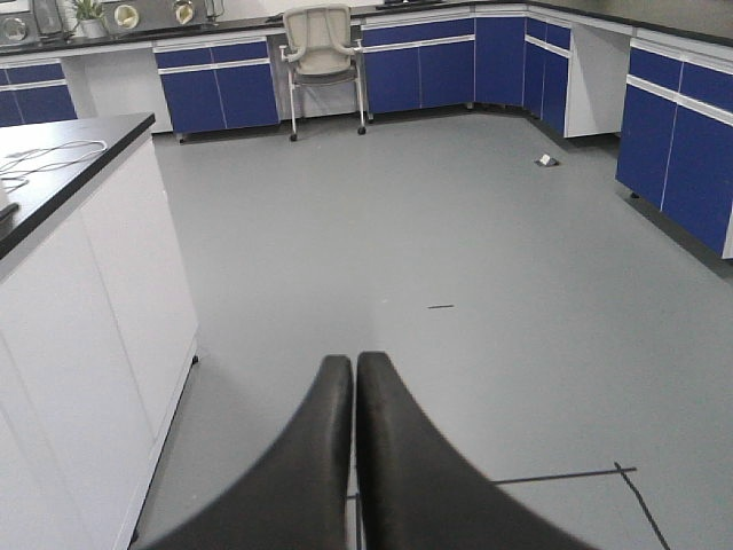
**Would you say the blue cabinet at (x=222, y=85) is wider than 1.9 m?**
No

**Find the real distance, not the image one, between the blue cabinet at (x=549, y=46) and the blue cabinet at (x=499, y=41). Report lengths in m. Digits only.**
0.626

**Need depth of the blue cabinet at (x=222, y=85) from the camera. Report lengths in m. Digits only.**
4.125

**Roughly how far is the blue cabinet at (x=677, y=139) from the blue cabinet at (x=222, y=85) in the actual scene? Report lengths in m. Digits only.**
3.050

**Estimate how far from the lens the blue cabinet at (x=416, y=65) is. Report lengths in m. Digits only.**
4.132

